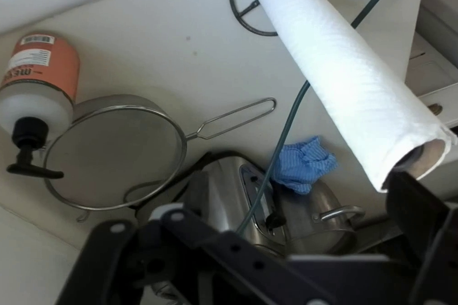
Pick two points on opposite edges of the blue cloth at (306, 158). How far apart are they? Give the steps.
Actual span ≈ 11.0 cm
Edges: (280, 184), (321, 145)
Span in the image = √((321 − 280)² + (184 − 145)²) = 57 px
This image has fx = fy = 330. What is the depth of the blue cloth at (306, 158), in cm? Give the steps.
Distance from the camera = focal length × actual span ÷ span in the image = 330 × 11.0 ÷ 57 = 63.7 cm
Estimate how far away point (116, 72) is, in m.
0.429
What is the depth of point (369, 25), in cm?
47.8
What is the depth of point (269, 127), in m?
0.585
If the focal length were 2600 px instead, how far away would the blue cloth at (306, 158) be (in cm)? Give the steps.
Distance from the camera = focal length × actual span ÷ span in the image = 2600 × 11.0 ÷ 57 = 501.8 cm
